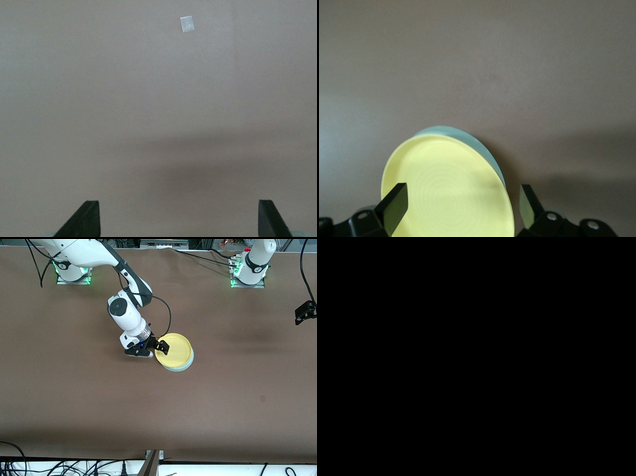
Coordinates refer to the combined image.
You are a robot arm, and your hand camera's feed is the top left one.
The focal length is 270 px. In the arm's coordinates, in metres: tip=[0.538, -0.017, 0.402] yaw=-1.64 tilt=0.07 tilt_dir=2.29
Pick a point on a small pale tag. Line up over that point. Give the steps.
Small pale tag: pixel (187, 23)
Where the gripper would land: (201, 107)
Gap right in the image ~ -0.024 m
Gap up in the image ~ 0.173 m
Image right, in the arm's axes = (cos(yaw), sin(yaw)) = (cos(-1.64), sin(-1.64)) = (-0.069, -0.998)
Image up, in the arm's axes = (-sin(yaw), cos(yaw)) = (0.998, -0.069)
Move = gap right * image right + gap up * image up = -0.024 * (-0.069, -0.998) + 0.173 * (0.998, -0.069) = (0.174, 0.012) m
Goal = tip + move = (0.538, -0.017) + (0.174, 0.012) = (0.712, -0.005) m
Distance to move = sqrt(0.174**2 + 0.012**2) = 0.174 m
Already lined up (within 0.02 m)? 0.174 >= 0.02, so no
